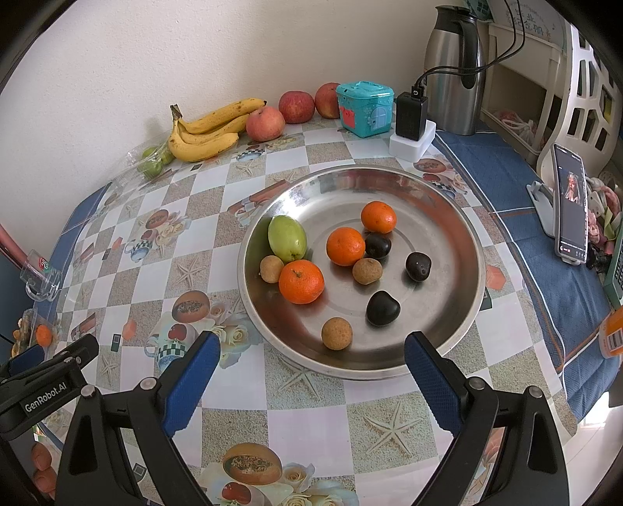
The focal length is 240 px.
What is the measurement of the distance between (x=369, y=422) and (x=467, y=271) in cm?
15.7

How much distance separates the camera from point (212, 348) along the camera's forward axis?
0.102 meters

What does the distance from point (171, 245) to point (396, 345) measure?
0.305 m

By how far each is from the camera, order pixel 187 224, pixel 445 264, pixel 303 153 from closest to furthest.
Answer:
pixel 445 264 < pixel 187 224 < pixel 303 153

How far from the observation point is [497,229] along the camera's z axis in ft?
0.735

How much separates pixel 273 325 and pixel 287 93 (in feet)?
1.456

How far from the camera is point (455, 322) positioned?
0.536ft

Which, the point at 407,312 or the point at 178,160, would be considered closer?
the point at 407,312

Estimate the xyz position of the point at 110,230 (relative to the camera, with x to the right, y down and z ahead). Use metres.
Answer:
(-0.408, -0.076, 0.357)

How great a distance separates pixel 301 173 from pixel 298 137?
114 millimetres

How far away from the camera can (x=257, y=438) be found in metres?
0.159

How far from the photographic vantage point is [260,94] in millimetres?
424

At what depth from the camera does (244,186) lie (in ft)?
1.082

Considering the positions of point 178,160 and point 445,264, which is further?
point 178,160

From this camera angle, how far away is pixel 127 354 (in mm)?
216

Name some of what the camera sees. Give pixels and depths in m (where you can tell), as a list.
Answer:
- steel plate (460, 311): 0.170 m
- teal toy box (364, 109): 0.306 m
- green mango (287, 238): 0.223 m
- stand (541, 206)

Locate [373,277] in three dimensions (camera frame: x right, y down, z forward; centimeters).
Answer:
(5.5, 0.9, 20.5)

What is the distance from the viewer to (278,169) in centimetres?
33.6
